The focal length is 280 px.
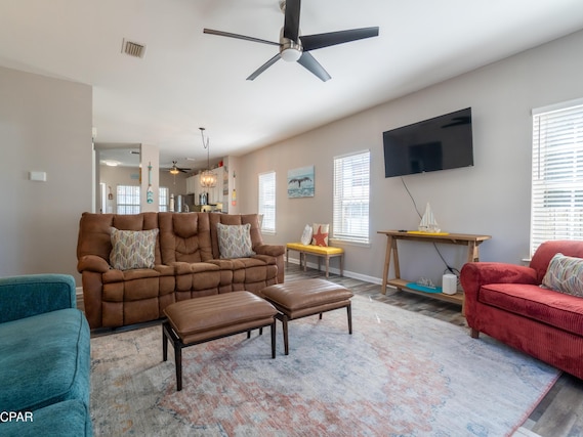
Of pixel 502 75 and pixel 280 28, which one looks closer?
pixel 280 28

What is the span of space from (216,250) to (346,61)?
263 centimetres

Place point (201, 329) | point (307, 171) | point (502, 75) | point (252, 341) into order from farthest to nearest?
point (307, 171), point (502, 75), point (252, 341), point (201, 329)

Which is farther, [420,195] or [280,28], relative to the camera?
[420,195]

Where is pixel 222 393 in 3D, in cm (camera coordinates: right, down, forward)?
(-41, 104, 167)

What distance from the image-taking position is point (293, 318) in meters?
2.16

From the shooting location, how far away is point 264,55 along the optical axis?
2931 mm

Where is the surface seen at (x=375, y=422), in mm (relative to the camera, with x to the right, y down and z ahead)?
(431, 1048, 1458)

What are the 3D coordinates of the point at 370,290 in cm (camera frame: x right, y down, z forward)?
(110, 100, 397)

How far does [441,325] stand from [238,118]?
4175 millimetres

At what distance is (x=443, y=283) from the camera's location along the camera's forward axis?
127 inches

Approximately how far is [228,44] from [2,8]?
5.80 ft

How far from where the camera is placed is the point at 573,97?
2.59 metres

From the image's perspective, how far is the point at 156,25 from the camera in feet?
7.93

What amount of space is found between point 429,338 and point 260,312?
1.55m

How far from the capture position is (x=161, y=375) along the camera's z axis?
6.05 ft

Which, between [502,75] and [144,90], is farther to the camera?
[144,90]

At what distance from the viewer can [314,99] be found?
4.02m

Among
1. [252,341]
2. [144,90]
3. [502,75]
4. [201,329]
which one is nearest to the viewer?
[201,329]

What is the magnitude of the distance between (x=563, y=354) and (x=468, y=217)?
172 cm

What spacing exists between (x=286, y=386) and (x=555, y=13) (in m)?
3.51

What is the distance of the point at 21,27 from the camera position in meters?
2.43

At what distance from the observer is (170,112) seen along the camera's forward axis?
453 centimetres
